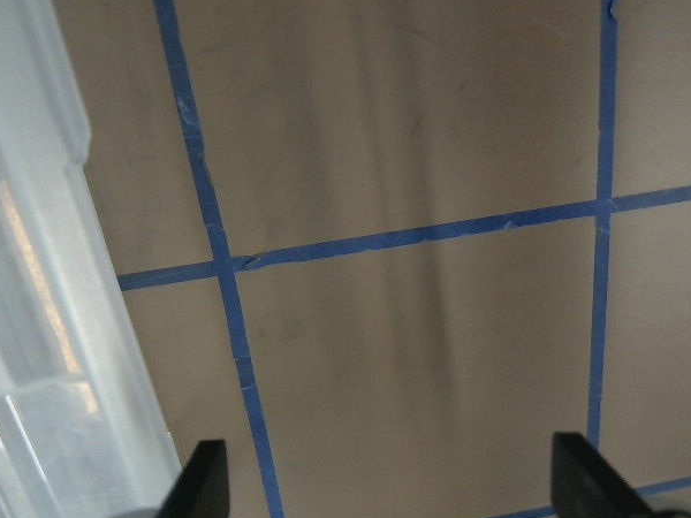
Prompt: What depth does the camera see point (20, 106) at? Answer in inches. Answer in JSON.
Response: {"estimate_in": 10.6}

Prompt: At what distance from the camera does point (262, 464) appear? Answer in inches. Answer in JSON.
Response: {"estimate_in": 14.4}

Prompt: what is distance of point (404, 299) to the camera
Answer in inches. Answer in JSON.
Response: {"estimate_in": 13.3}

Prompt: Which is closer to the camera if you compare point (432, 246) and point (514, 412)? Answer in JSON.
Response: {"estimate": "point (432, 246)"}

Prompt: How far into the scene is point (147, 363), counting from the camera? Answer in inches. Answer in JSON.
Response: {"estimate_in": 13.0}

Prompt: I want to know how far point (120, 187) is from the camera. Answer in inches. Answer in JSON.
Response: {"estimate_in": 11.5}

Prompt: What's the distance between point (262, 464) and point (147, 363)? Answer in inches. Answer in JSON.
Response: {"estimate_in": 4.2}

